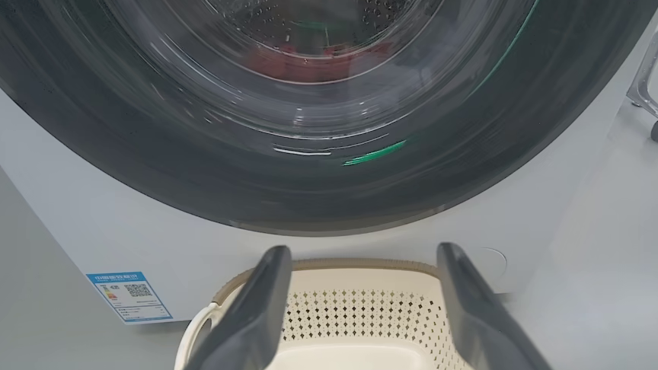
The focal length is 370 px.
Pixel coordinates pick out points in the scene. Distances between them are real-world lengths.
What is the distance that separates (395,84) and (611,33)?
15.5 centimetres

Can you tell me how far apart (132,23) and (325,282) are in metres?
0.301

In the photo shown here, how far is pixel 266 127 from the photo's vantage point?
33.1 cm

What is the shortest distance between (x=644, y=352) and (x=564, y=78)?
0.493 meters

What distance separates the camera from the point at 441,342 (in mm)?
399

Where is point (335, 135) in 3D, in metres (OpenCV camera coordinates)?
(0.007, -0.042, 0.328)

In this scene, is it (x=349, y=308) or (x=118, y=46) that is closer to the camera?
(x=118, y=46)

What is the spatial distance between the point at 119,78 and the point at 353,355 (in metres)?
0.381

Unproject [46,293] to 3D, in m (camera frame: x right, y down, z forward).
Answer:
(-0.355, 0.137, 0.478)

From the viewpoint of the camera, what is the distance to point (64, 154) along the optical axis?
1.087 ft

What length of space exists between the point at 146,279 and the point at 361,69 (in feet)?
1.107

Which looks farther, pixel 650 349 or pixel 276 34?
pixel 650 349

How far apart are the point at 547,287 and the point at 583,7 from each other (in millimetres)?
465

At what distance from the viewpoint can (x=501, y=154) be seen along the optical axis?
0.985 ft

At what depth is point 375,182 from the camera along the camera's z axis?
1.067ft

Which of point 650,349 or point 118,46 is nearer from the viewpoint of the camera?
point 118,46

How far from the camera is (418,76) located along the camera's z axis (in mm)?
309

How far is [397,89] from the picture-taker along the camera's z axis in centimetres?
30.8

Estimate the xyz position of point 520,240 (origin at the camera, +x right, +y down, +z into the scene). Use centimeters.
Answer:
(22.8, 6.5, 42.0)

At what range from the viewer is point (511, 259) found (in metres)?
0.448

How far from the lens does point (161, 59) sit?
311mm
